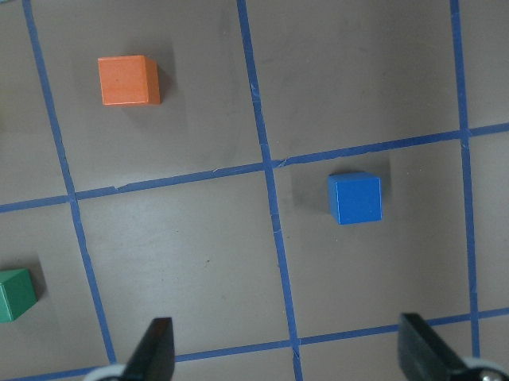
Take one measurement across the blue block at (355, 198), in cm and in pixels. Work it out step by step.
True size ≈ 5.6 cm
Opposite edges: (353, 173), (357, 222)
Apparent size = sqrt((357 - 353)^2 + (222 - 173)^2) = 49 px
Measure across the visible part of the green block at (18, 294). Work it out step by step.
True size ≈ 5.8 cm
Opposite edges: (18, 269), (18, 317)
Apparent size = 317 - 269 = 48 px
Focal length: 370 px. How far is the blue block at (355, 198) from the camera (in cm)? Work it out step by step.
Distance = focal length * true size / apparent size = 370 * 5.6 / 49 = 42.3 cm
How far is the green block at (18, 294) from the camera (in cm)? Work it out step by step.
Distance = focal length * true size / apparent size = 370 * 5.8 / 48 = 44.7 cm
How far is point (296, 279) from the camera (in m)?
0.475
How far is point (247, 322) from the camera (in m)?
0.487
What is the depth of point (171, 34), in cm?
42.4
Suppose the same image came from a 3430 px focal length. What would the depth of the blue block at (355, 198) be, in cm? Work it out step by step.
Distance = focal length * true size / apparent size = 3430 * 5.6 / 49 = 392.0 cm
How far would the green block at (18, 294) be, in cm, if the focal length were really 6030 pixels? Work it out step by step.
Distance = focal length * true size / apparent size = 6030 * 5.8 / 48 = 728.6 cm
